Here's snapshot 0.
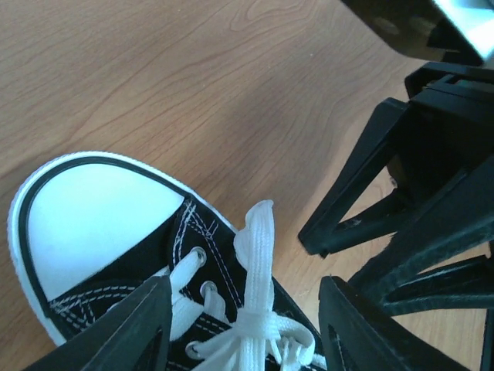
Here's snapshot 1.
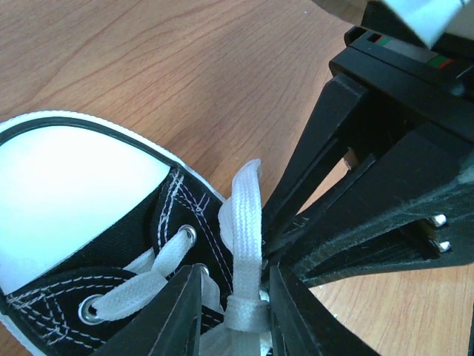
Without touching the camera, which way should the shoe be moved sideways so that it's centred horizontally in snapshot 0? right
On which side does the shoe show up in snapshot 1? left
